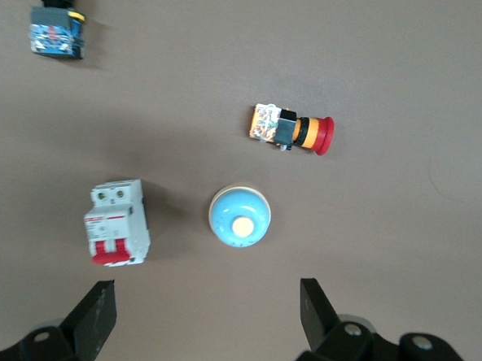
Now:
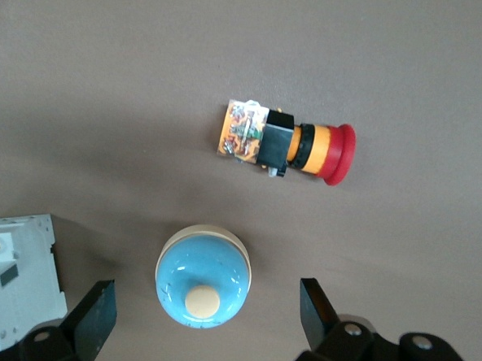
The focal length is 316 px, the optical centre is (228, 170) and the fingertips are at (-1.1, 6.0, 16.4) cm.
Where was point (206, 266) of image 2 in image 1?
[243, 206]
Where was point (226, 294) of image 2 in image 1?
[256, 223]
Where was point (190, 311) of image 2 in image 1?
[235, 232]
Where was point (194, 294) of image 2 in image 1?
[238, 222]
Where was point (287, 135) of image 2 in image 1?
[292, 124]
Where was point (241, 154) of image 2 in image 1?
[264, 137]
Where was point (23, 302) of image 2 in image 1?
[136, 227]
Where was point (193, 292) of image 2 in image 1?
[237, 221]
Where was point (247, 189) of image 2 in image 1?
[267, 159]
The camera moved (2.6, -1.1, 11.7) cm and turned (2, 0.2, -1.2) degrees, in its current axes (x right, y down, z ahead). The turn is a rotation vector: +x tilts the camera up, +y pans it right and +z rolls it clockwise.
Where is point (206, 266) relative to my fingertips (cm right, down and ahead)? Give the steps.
Match in image 1: (243, 206)
Lens distortion: small
Corrected for the turn = (243, 206) rotated by (-2, -0.2, 1.2) degrees = (241, 218)
Disparity in y = 218 − 266 = -48 px
Pixels from centre = 218 − 170 = 48 px
Depth = (focal length × move down − pixels from centre × move ahead) ÷ disparity = (316 × (-1.1) − 48 × 11.7) ÷ (-48) = (-347.6 − 561.6) ÷ (-48) = -909.2 ÷ (-48) = 18.9 cm
Right of the camera = (x − centre x) × depth ÷ focal length = (206 − 228) × 18.9 ÷ 316 = -1.3 cm
Down from the camera = (y − centre y) × depth ÷ focal length = (266 − 170) × 18.9 ÷ 316 = 5.7 cm
From the fingertips = (right, down, depth) − fingertips = (-1.3, 5.7, 18.9) − (-1.1, 6.0, 16.4) = (-0.2, -0.3, 2.5) cm
Would closing now pinch that exact spot? no
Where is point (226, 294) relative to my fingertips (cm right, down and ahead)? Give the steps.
Match in image 1: (256, 223)
Lens distortion: small
Corrected for the turn = (256, 223) rotated by (-2, -0.2, 1.2) degrees = (254, 235)
Disparity in y = 235 − 294 = -59 px
Pixels from centre = 235 − 170 = 65 px
Depth = (focal length × move down − pixels from centre × move ahead) ÷ disparity = (316 × (-1.1) − 65 × 11.7) ÷ (-59) = (-347.6 − 760.5) ÷ (-59) = -1108.1 ÷ (-59) = 18.8 cm
Right of the camera = (x − centre x) × depth ÷ focal length = (226 − 228) × 18.8 ÷ 316 = -0.1 cm
Down from the camera = (y − centre y) × depth ÷ focal length = (294 − 170) × 18.8 ÷ 316 = 7.4 cm
From the fingertips = (right, down, depth) − fingertips = (-0.1, 7.4, 18.8) − (-1.1, 6.0, 16.4) = (1.0, 1.4, 2.4) cm
Would closing now pinch that exact spot? no
